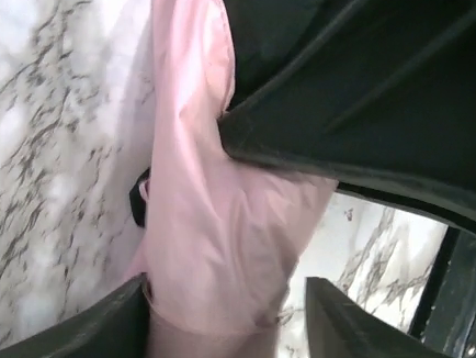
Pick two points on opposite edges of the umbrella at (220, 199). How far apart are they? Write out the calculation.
Real size ≈ 5.8 cm
Edge pixels: (147, 195), (326, 206)
Apparent size = √((326 − 147)² + (206 − 195)²) = 179 px
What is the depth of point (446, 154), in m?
0.106
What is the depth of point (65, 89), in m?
0.137
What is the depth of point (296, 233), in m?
0.136
